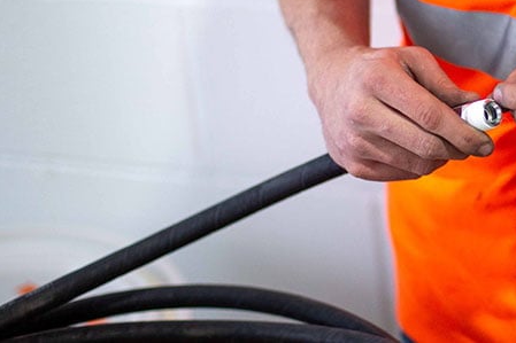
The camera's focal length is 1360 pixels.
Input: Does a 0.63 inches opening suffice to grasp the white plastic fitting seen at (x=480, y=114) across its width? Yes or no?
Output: no
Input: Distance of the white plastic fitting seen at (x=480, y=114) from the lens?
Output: 123 centimeters
